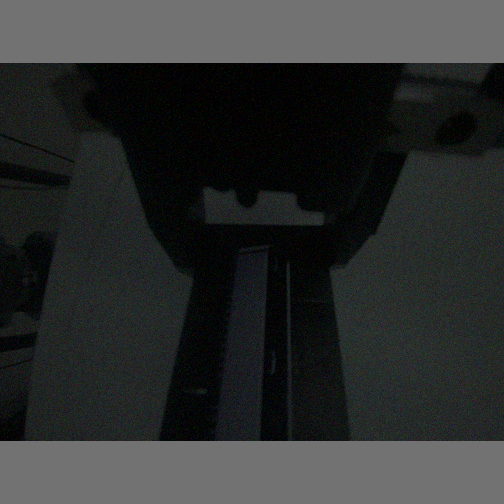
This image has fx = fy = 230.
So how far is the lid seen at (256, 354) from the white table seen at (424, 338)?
about 6 inches

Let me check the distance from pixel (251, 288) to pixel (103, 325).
about 8 inches

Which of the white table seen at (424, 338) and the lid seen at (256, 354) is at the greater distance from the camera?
the white table

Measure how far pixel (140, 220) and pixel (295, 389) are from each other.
about 8 inches

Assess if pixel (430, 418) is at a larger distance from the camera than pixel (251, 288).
yep

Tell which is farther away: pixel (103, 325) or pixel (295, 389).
pixel (103, 325)

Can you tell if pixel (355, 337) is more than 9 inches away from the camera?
nope

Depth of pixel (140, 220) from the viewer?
about 9 inches

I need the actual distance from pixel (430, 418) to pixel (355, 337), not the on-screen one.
about 3 inches

